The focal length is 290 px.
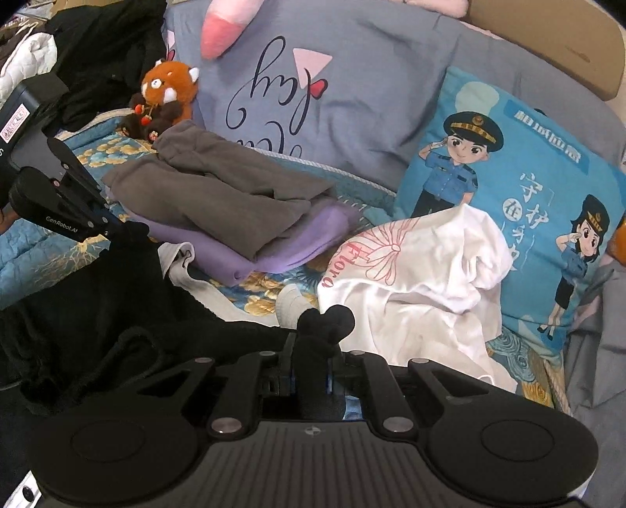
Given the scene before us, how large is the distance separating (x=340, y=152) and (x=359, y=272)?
355 mm

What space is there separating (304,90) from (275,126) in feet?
0.351

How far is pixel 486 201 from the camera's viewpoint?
0.353 meters

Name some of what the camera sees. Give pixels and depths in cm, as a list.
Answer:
- red-panda plush (164, 98): 54.0 cm

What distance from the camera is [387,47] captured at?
439mm

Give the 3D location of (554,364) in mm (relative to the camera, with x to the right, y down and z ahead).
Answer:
(382, 147, 326)

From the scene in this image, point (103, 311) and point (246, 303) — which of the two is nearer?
point (103, 311)

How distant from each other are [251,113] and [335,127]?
224 mm

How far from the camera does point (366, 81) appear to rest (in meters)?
0.485

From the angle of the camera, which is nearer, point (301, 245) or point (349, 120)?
point (301, 245)

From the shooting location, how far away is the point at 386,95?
1.571 ft

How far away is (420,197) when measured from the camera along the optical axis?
40.6cm

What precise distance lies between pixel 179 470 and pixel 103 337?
21.2 centimetres

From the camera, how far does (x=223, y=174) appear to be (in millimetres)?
347

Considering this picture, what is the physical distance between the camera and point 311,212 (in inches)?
13.32

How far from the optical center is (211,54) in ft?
1.738

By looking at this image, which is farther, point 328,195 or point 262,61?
point 262,61

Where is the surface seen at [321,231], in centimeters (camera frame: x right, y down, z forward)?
(0.8, -4.9, 34.4)
